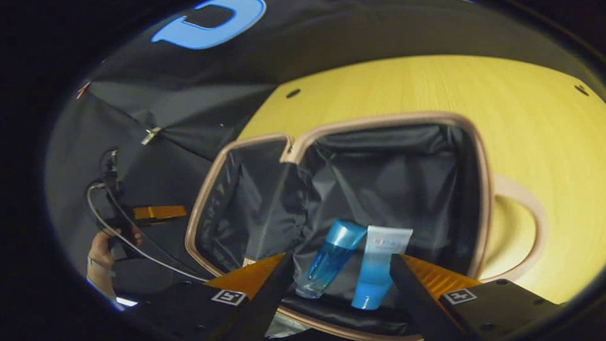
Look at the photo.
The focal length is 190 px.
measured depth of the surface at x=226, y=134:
0.645 meters
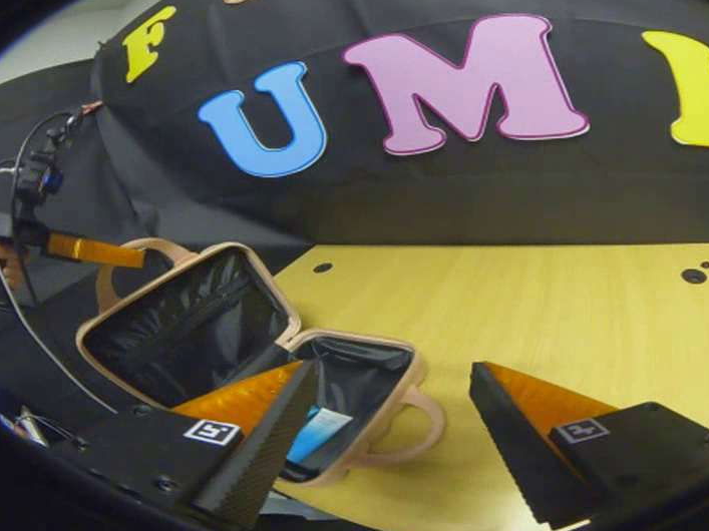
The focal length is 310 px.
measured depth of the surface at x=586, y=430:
0.057 meters
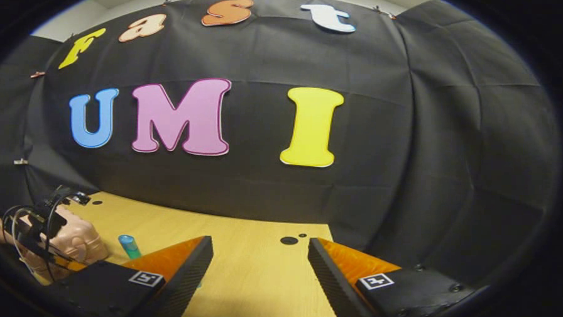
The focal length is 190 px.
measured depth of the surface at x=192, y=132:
0.555 meters
